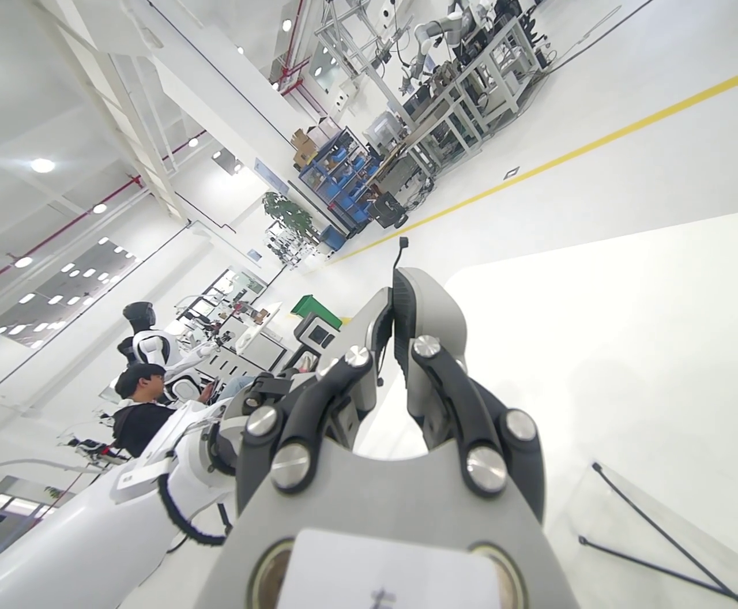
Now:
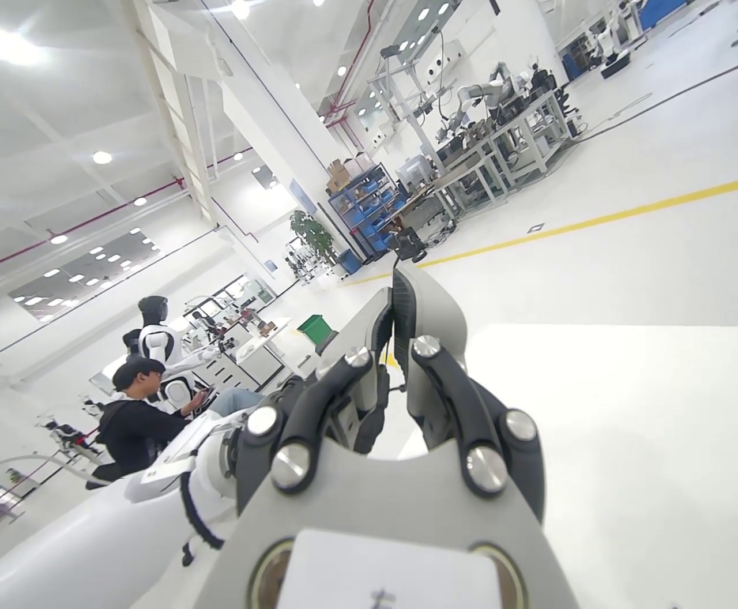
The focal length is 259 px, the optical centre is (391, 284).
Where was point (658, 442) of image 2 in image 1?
[602, 340]
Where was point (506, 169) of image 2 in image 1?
[477, 115]
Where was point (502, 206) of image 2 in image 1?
[477, 155]
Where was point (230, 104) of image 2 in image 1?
[168, 82]
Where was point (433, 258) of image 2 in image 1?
[414, 221]
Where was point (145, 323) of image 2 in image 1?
[135, 330]
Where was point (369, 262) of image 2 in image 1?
[353, 235]
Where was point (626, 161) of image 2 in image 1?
[597, 86]
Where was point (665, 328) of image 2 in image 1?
[614, 238]
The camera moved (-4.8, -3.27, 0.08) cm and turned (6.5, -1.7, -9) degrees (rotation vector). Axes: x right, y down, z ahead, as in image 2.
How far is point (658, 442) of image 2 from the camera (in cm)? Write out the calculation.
Same point in image 1: (602, 340)
Lens distortion: small
Corrected for the turn = (602, 340) rotated by (-6.5, 1.7, 9) degrees = (609, 409)
Disparity in x = 609 - 658 = -49 px
Pixels from centre = 609 - 391 = 218 px
Depth = (focal length * move right - pixels from centre * move ahead) / disparity = (259 * (-4.8) - 218 * 0.08) / (-49) = (-1243.2 - 17.44) / (-49) = -1260.64 / (-49) = 25.7 cm
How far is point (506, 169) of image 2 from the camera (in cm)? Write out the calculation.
Same point in image 1: (477, 115)
Lens distortion: small
Corrected for the turn = (477, 115) rotated by (-6.5, 1.7, 9) degrees = (502, 167)
Disparity in x = 502 - 506 = -4 px, too small to triangulate
Depth ~ 343.1 cm
